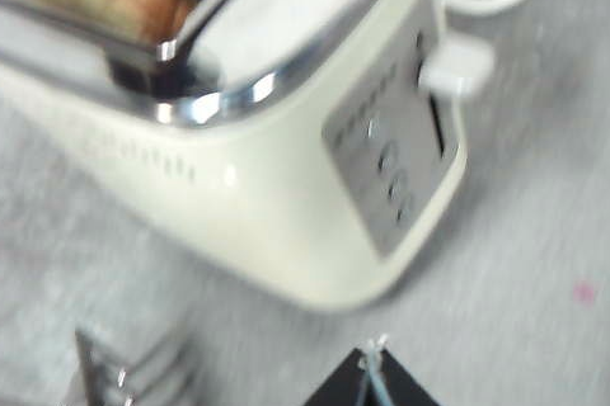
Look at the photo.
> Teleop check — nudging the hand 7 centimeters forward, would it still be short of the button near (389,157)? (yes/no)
yes
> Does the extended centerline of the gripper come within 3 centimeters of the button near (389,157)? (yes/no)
yes
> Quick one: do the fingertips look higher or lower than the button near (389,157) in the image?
lower
